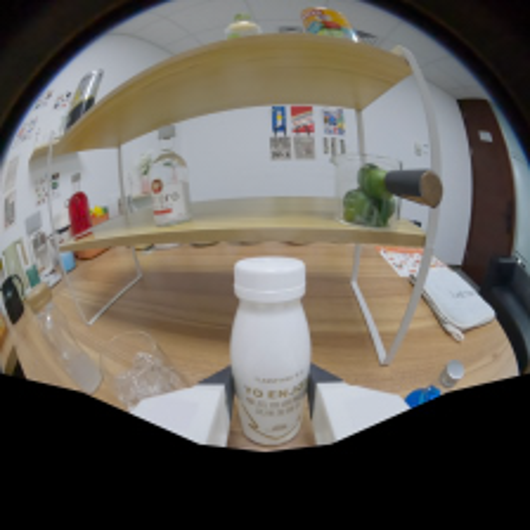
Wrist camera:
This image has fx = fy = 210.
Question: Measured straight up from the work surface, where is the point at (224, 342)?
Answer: roughly 0.0 cm

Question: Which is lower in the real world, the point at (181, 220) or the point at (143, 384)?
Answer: the point at (143, 384)

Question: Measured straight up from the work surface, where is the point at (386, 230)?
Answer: roughly 16.1 cm

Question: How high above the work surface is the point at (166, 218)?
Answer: roughly 16.9 cm

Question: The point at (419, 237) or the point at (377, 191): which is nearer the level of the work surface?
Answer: the point at (419, 237)

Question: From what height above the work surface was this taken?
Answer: roughly 19.9 cm

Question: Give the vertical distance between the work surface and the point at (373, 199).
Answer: roughly 18.3 cm

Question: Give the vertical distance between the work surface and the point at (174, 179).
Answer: roughly 20.3 cm

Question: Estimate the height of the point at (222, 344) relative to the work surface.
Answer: roughly 0.0 cm

